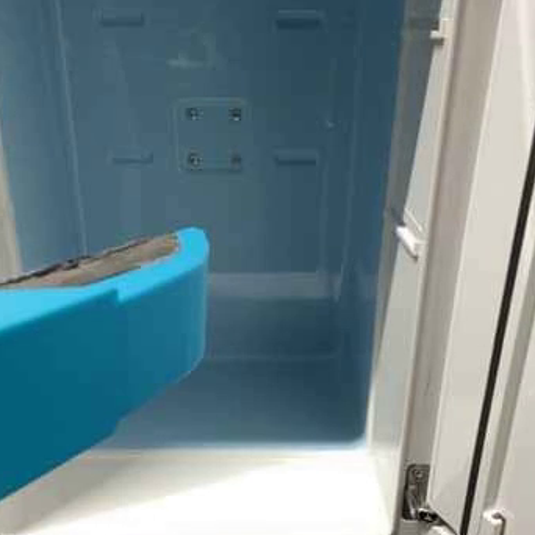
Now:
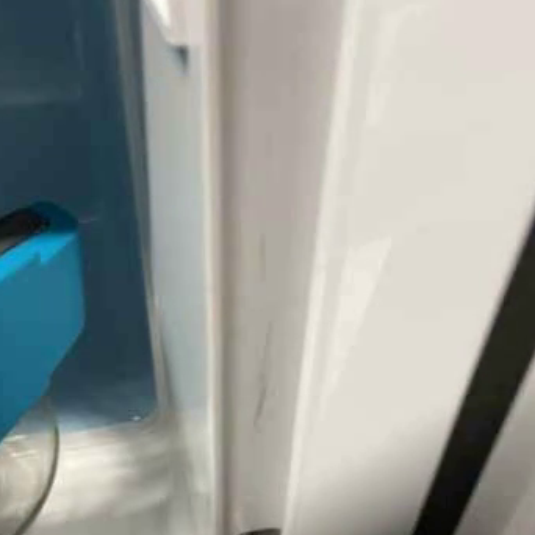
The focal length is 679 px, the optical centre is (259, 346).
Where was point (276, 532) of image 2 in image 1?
[427, 468]
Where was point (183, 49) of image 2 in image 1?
[413, 258]
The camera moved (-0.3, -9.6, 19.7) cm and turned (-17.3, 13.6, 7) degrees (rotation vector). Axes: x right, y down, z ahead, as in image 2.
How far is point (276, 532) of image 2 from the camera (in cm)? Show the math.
In image 1: (427, 468)
Lens distortion: small
Without the rotation = (427, 468) rotated by (17.3, -13.6, -7) degrees = (262, 249)
Shift in y = 249 - 532 = -283 px
Pixels from centre = 249 - 346 = -97 px
Depth = (focal length × move down - pixels from centre × move ahead) / shift = (679 × (-9.6) - (-97) × 19.7) / (-283) = (-6518.4 - (-1910.9)) / (-283) = -4607.5 / (-283) = 16.3 cm
